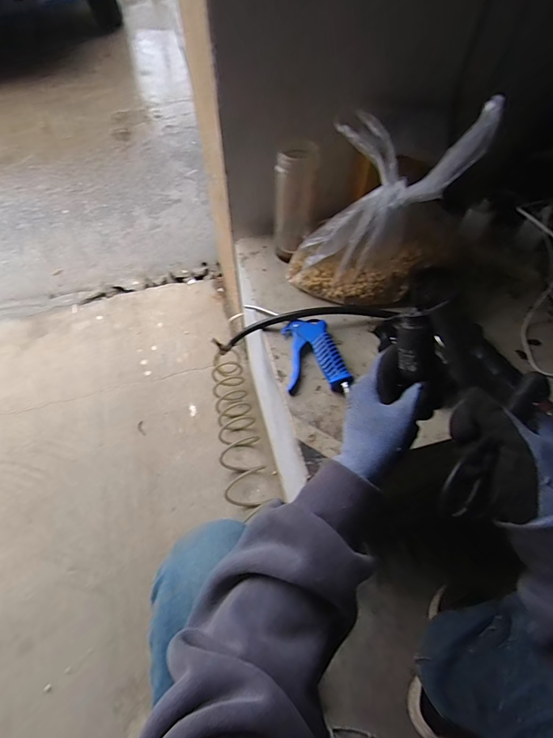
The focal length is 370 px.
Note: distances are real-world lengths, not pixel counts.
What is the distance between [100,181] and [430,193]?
154.5 centimetres

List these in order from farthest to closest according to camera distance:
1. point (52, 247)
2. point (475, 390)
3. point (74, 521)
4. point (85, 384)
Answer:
1. point (52, 247)
2. point (85, 384)
3. point (74, 521)
4. point (475, 390)

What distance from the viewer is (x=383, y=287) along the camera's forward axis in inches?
22.87

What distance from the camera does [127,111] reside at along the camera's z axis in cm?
179.5

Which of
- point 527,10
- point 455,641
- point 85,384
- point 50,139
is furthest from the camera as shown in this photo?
point 50,139

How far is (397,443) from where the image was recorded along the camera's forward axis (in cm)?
32.3

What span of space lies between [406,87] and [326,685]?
3.394 ft

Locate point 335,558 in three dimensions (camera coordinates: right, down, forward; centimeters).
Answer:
(4.6, 14.8, 29.2)

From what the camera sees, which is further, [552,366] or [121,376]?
[121,376]

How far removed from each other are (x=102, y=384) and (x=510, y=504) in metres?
0.96

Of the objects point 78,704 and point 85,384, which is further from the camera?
point 85,384

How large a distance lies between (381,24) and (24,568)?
1199 millimetres

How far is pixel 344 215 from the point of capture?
52.7 cm

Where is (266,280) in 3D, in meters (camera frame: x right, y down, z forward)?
(-0.017, -0.147, 0.623)

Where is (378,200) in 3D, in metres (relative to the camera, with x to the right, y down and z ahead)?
(0.132, -0.216, 0.481)

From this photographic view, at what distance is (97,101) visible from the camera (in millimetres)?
1825

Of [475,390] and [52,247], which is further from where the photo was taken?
[52,247]

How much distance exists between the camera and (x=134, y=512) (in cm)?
83.6

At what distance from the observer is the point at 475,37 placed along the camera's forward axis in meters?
0.49

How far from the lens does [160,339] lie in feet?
3.55

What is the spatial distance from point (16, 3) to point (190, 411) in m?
2.27

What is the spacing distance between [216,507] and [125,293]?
2.425 ft

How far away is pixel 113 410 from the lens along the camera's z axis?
3.181ft
